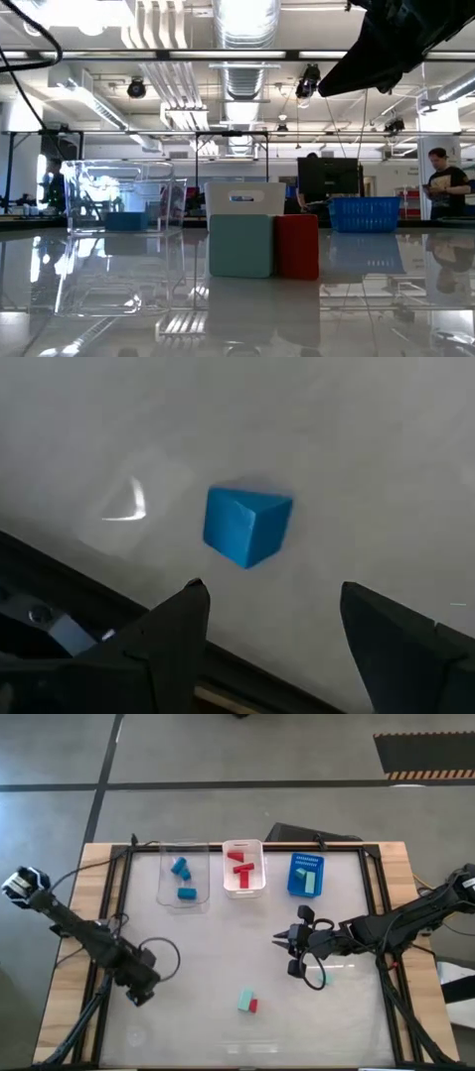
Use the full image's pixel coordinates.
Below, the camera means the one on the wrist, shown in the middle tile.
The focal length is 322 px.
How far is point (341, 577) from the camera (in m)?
0.199
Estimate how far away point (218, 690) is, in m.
0.221
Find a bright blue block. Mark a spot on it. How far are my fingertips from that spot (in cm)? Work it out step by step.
Where the fingertips would meet: pixel (277, 594), depth: about 11.0 cm
Bright blue block: pixel (247, 525), depth: about 15.3 cm
Ahead = object depth - fingertip depth = 15.3 - 11.0 = 4.3 cm
Right of the fingertips: about -1.0 cm
Down from the fingertips: about -2.5 cm
Straight-line distance = sqrt(ahead^2 + right^2 + down^2) = sqrt(4.3^2 + (-1.0)^2 + (-2.5)^2) = 5.1 cm
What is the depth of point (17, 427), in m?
0.134
